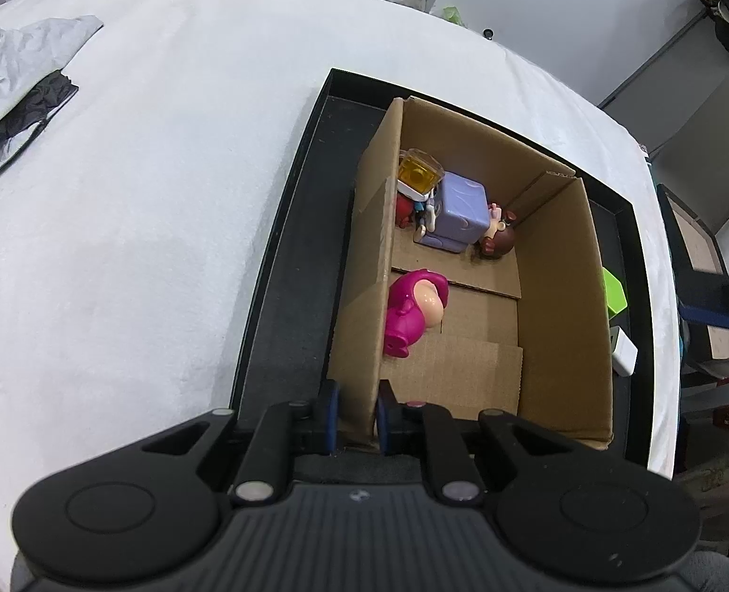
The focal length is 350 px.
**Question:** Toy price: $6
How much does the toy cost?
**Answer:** The toy costs $6.

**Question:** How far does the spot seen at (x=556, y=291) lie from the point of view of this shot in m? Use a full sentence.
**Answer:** Relative to the camera, the spot seen at (x=556, y=291) sits at a depth of 0.235 m.

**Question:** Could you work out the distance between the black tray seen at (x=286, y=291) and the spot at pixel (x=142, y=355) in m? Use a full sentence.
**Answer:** As the crow flies, the black tray seen at (x=286, y=291) to the spot at pixel (x=142, y=355) is 0.113 m.

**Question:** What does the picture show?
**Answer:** A black gripper is positioned over an open cardboard box holding several small colorful toy-like objects.

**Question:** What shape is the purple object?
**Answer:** It is roughly a cube with rounded edges.

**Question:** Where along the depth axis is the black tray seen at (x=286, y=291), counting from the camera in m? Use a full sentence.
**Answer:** As far as I can tell, the black tray seen at (x=286, y=291) is 0.244 m from the camera.

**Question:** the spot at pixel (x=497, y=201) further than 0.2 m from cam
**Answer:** yes

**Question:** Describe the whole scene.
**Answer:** An open cardboard box with a few colorful toy-like items inside sits in a black tray on a white-covered surface. A green object and a white object lie in the tray beside the box, and a black gripper reaches in from the bottom of the view. Some grey fabric lies at the upper left.

